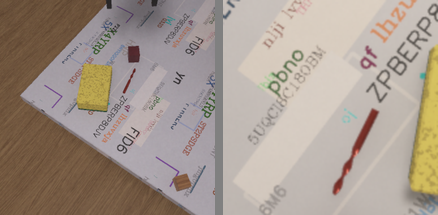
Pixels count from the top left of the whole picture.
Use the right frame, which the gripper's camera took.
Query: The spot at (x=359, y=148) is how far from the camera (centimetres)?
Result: Around 37.7 centimetres.
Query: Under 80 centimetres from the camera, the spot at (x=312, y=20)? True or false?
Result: True.
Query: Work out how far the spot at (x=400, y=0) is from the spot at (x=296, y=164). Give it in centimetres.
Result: It comes to 15.6 centimetres.
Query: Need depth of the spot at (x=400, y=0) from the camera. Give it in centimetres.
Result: I'd say 37.5 centimetres.
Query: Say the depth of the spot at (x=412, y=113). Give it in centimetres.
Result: Somewhere near 37.8 centimetres.
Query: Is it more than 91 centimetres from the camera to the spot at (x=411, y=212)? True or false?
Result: False.
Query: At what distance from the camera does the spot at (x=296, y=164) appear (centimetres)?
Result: 39.0 centimetres, roughly.
